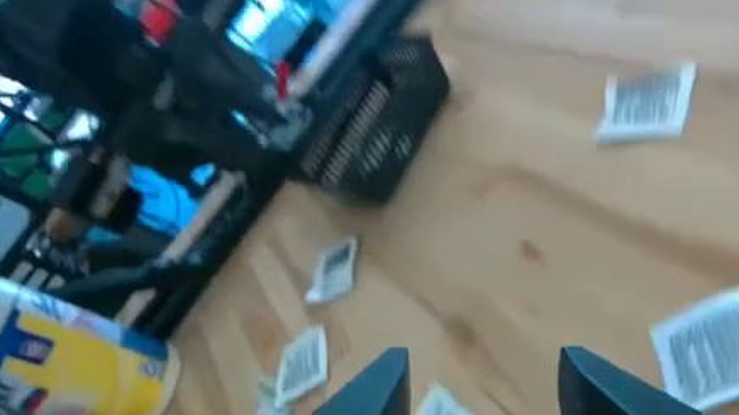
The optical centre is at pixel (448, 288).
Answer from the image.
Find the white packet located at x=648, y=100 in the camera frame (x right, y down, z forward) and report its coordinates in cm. [12.6, -11.2, 34.0]
